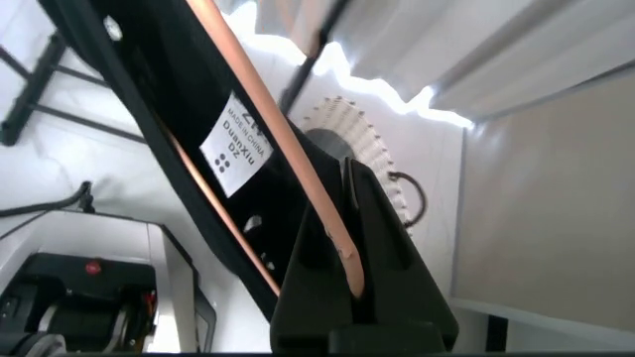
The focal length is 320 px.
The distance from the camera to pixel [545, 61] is 98.7 cm.
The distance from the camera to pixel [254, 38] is 118.9 cm.
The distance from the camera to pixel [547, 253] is 100.2 cm.
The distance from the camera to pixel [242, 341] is 101.2 cm.
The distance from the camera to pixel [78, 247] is 74.0 cm.
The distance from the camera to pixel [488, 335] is 127.2 cm.
